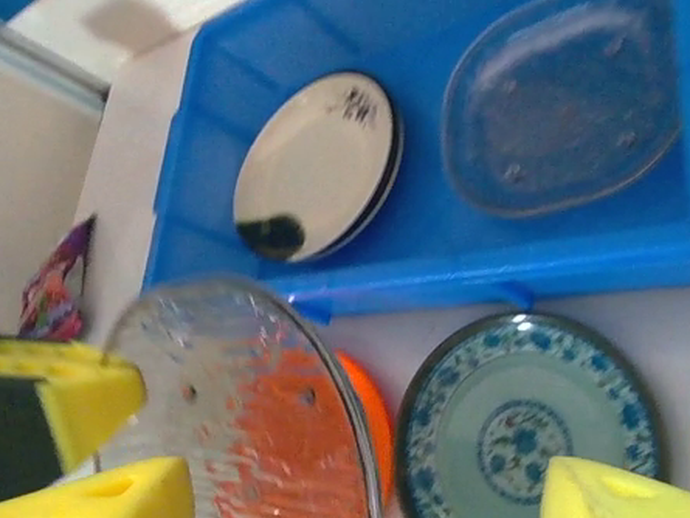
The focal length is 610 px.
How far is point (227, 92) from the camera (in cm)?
50.0
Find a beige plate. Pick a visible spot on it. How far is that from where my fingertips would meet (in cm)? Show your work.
Where the fingertips would meet: at (368, 487), depth ≈ 9.4 cm
Beige plate: at (320, 166), depth ≈ 46.3 cm
Ahead = object depth - fingertip depth = 46.3 - 9.4 = 36.9 cm
Right of the fingertips ≈ -3.1 cm
Down from the fingertips ≈ -11.2 cm
Distance = √(ahead² + right² + down²) = √(36.9² + (-3.1)² + (-11.2)²) = 38.7 cm
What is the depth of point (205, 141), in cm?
47.8
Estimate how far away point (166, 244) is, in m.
0.437
